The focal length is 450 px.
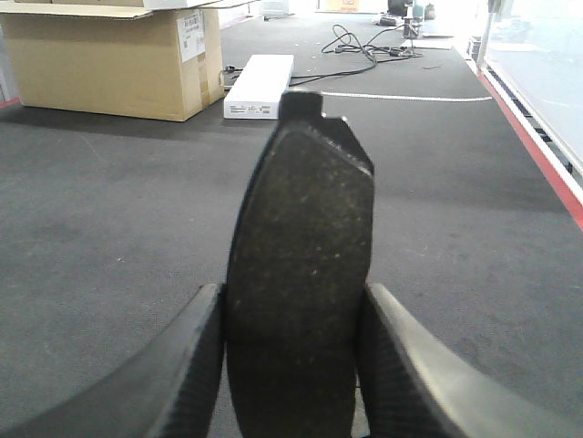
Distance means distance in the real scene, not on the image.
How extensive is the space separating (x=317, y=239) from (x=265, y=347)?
0.04 meters

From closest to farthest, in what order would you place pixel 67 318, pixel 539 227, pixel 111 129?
pixel 67 318 → pixel 539 227 → pixel 111 129

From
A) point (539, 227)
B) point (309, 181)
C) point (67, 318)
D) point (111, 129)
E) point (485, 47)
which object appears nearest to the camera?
point (309, 181)

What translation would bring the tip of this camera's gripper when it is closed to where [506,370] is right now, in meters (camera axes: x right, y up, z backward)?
(0.202, -0.125, -0.304)

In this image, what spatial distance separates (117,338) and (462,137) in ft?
2.67

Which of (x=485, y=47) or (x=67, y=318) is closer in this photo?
(x=67, y=318)

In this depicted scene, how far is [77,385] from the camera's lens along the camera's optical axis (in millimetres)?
409

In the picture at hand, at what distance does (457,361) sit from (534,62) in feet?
4.09

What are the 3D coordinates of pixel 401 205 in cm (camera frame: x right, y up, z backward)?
(17.6, -0.1, -71.2)

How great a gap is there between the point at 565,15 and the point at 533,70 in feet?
0.64

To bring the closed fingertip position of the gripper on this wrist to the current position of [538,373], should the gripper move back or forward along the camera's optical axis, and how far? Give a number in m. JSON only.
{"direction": "forward", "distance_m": 0.301}

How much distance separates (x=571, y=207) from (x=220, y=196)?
552mm

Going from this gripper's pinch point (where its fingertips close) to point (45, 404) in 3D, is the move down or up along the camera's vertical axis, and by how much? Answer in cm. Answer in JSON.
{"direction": "down", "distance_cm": 14.2}

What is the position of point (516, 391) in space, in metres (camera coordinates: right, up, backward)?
(0.202, -0.166, -0.404)

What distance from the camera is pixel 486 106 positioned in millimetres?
1182

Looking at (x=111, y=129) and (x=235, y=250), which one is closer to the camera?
(x=235, y=250)

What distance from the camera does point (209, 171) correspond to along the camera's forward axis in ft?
2.70

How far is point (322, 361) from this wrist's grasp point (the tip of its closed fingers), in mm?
22

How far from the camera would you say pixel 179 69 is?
3.307 ft

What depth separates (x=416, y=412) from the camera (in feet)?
0.24

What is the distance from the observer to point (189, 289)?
526 mm

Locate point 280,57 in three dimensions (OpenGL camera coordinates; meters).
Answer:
(-0.032, 0.484, -1.475)

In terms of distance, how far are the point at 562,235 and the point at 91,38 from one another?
1.00m

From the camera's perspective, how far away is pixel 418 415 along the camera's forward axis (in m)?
0.07

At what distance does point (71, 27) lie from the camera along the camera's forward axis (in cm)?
101.1

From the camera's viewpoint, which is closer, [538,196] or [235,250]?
[235,250]

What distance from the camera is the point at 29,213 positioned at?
0.68 meters
